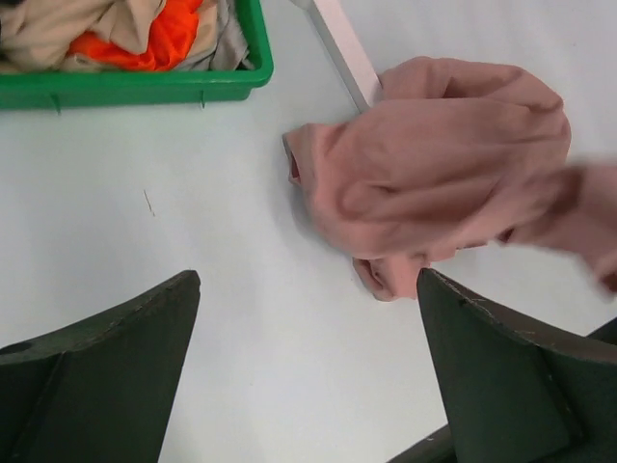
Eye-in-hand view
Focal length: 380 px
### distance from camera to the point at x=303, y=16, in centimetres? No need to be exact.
I'd say 43 centimetres.

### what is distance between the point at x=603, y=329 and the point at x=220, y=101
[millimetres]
approx 550 millimetres

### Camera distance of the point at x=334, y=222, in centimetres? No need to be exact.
It's 35 centimetres away.

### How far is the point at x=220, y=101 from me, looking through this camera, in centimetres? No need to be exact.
About 38 centimetres from the camera.

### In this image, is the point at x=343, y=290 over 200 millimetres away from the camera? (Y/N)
Y

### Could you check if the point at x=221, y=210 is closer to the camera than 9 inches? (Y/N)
N

